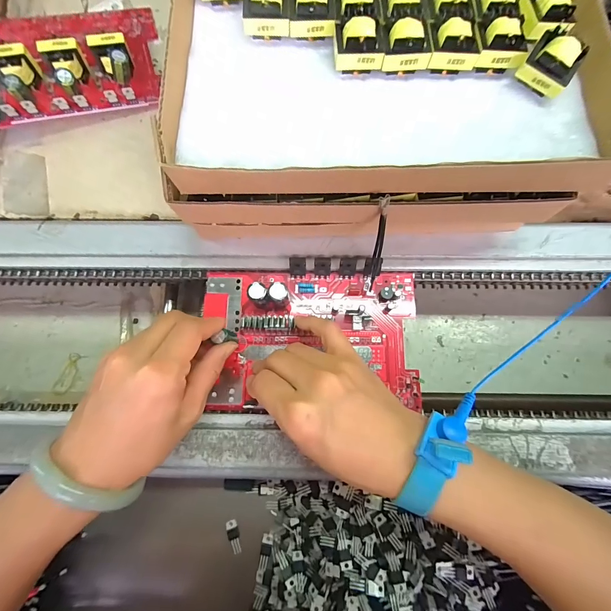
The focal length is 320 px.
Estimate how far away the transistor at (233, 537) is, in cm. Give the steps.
Opposite edges: (230, 519), (237, 554)
Physical span ≈ 3.3 cm
Span in pixels = √((237 - 230)² + (554 - 519)²) = 36 px
Distance = focal length × physical span / span in pixels = 320 × 3.3 / 36 = 29.3 cm
